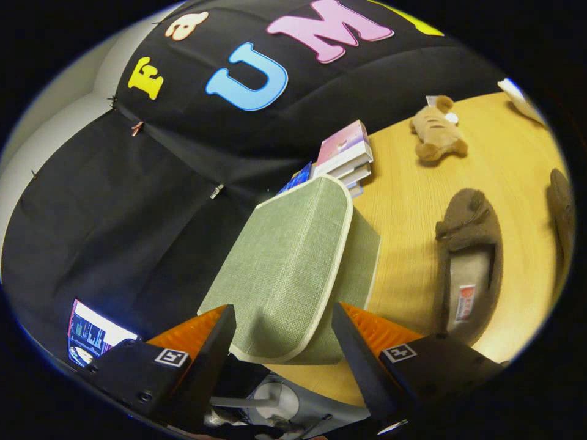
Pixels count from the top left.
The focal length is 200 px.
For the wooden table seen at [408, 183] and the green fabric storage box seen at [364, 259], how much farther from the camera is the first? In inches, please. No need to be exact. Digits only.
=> 3
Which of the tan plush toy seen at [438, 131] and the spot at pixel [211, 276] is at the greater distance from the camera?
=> spot at pixel [211, 276]
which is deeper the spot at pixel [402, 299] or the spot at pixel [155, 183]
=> spot at pixel [155, 183]
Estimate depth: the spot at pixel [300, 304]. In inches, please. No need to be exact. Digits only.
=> 7
